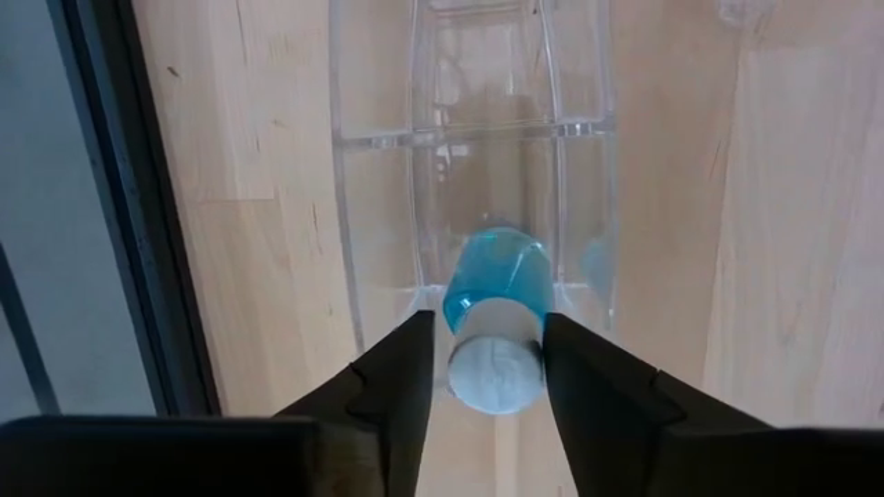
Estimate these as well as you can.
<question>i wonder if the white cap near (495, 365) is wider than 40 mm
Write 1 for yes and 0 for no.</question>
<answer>0</answer>
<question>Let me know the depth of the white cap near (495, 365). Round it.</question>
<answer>10 cm.</answer>
